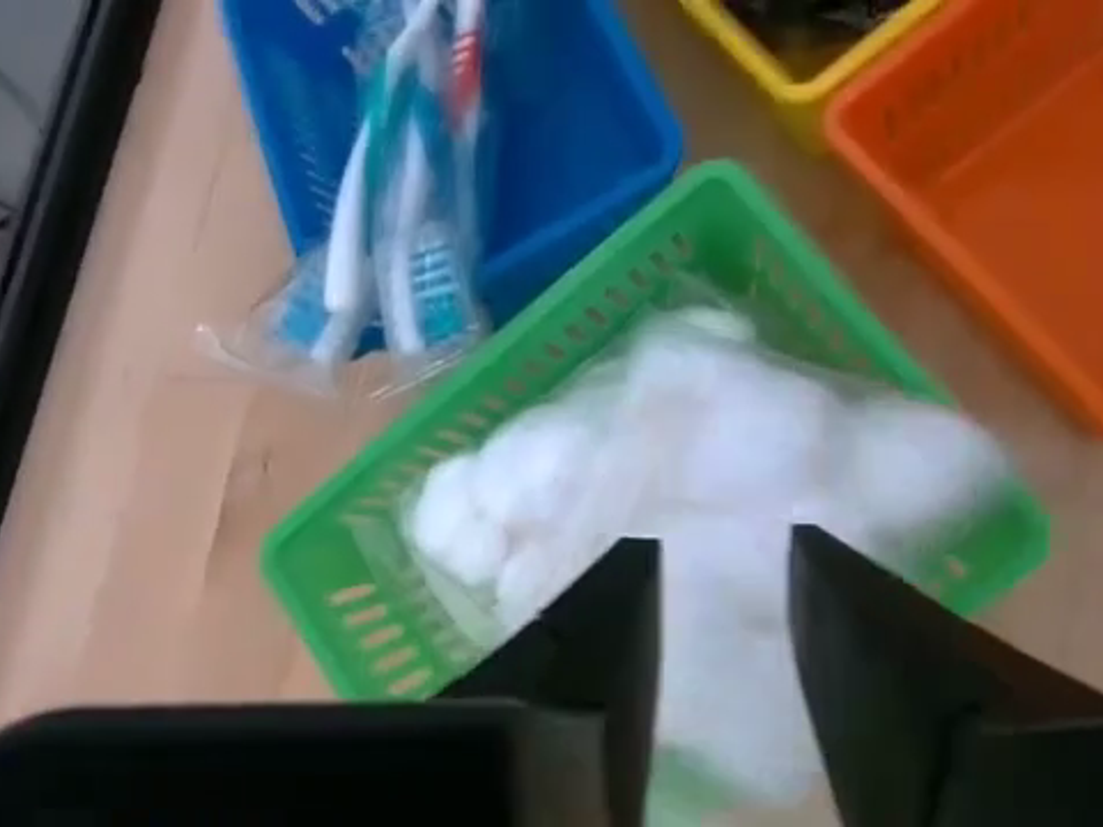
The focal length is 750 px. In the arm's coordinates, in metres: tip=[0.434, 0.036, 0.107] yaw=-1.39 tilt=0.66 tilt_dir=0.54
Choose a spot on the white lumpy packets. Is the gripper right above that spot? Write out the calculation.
White lumpy packets: pixel (692, 469)
Spot straight below the gripper: (762, 572)
Offset right in the picture ≈ -0.014 m
Offset up in the picture ≈ 0.023 m
Picture right, in the arm's axes = (cos(yaw), sin(yaw)) = (cos(-1.39), sin(-1.39)) = (0.180, -0.984)
Picture up, in the arm's axes = (-sin(yaw), cos(yaw)) = (0.984, 0.180)
Move = offset right * picture right + offset up * picture up = -0.014 * (0.180, -0.984) + 0.023 * (0.984, 0.180) = (0.020, 0.018) m
Target = tip + move = (0.434, 0.036) + (0.020, 0.018) = (0.454, 0.054) m
Length of the move = sqrt(0.020^2 + 0.018^2) = 0.027 m
Lined up (within 0.02 m)? 0.027 >= 0.02, so no
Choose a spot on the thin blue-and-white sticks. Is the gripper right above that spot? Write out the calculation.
Thin blue-and-white sticks: pixel (382, 194)
Spot straight below the gripper: (762, 572)
Offset right in the picture ≈ -0.095 m
Offset up in the picture ≈ 0.101 m
Picture right, in the arm's axes = (cos(yaw), sin(yaw)) = (cos(-1.39), sin(-1.39)) = (0.180, -0.984)
Picture up, in the arm's axes = (-sin(yaw), cos(yaw)) = (0.984, 0.180)
Move = offset right * picture right + offset up * picture up = -0.095 * (0.180, -0.984) + 0.101 * (0.984, 0.180) = (0.082, 0.112) m
Target = tip + move = (0.434, 0.036) + (0.082, 0.112) = (0.516, 0.148) m
Length of the move = sqrt(0.082^2 + 0.112^2) = 0.139 m
Lined up (within 0.02 m)? 0.139 >= 0.02, so no
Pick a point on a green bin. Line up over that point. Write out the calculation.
Green bin: pixel (364, 596)
Spot straight below the gripper: (762, 572)
Offset right in the picture ≈ -0.108 m
Offset up in the picture ≈ -0.003 m
Picture right, in the arm's axes = (cos(yaw), sin(yaw)) = (cos(-1.39), sin(-1.39)) = (0.180, -0.984)
Picture up, in the arm's axes = (-sin(yaw), cos(yaw)) = (0.984, 0.180)
Move = offset right * picture right + offset up * picture up = -0.108 * (0.180, -0.984) + (-0.003) * (0.984, 0.180) = (-0.022, 0.106) m
Target = tip + move = (0.434, 0.036) + (-0.022, 0.106) = (0.412, 0.142) m
Length of the move = sqrt((-0.022)^2 + 0.106^2) = 0.108 m
Already lined up (within 0.02 m)? 0.108 >= 0.02, so no
